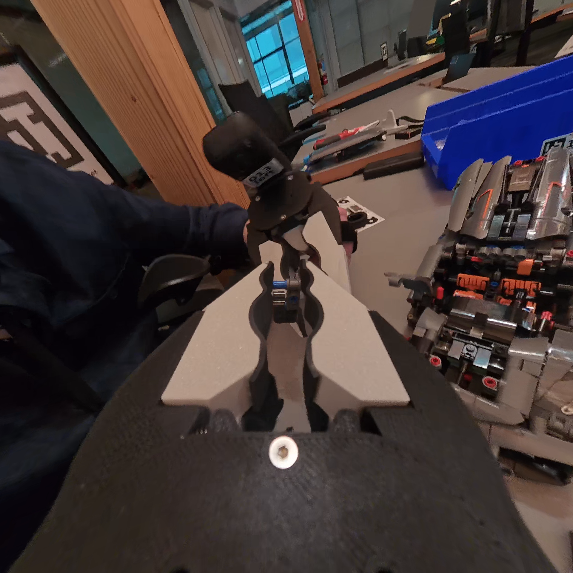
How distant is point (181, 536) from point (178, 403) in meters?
0.028

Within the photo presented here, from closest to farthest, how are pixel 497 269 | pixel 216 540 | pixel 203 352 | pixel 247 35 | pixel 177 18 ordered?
pixel 216 540, pixel 203 352, pixel 497 269, pixel 177 18, pixel 247 35

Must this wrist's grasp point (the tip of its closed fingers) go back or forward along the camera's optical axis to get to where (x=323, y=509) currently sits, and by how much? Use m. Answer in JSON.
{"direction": "back", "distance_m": 0.110}

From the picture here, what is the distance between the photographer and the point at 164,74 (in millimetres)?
520

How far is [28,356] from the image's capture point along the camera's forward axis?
24.6cm

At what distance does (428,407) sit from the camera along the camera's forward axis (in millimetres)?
62

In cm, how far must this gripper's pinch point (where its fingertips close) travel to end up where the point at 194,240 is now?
34.6

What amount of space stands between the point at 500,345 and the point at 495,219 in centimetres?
11.8

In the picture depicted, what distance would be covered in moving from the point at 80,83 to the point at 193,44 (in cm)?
178.9

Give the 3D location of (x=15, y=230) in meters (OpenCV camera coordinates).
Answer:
(-0.293, -0.061, 0.260)

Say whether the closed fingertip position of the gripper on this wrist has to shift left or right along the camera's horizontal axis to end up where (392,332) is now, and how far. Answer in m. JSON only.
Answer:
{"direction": "right", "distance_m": 0.037}

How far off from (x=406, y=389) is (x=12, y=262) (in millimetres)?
382

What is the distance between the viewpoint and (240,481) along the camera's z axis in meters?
0.045

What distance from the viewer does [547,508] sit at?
136 millimetres

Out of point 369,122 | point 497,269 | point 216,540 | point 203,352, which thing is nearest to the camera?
point 216,540

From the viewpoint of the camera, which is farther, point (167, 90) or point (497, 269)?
point (167, 90)

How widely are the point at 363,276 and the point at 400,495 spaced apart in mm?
311

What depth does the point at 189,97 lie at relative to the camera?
592 mm

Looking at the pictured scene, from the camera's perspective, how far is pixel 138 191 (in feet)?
9.131

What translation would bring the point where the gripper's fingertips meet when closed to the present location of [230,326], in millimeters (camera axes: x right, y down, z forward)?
(-21, 29, -66)

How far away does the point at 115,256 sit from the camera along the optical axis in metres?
0.350

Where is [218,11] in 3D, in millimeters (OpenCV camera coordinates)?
(-1064, -4311, 3769)

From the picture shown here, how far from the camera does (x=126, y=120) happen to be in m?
0.565

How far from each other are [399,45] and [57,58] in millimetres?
5084

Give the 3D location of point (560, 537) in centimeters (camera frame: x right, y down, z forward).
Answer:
(14.5, 13.3, 12.7)

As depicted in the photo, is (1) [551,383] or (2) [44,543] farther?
(1) [551,383]
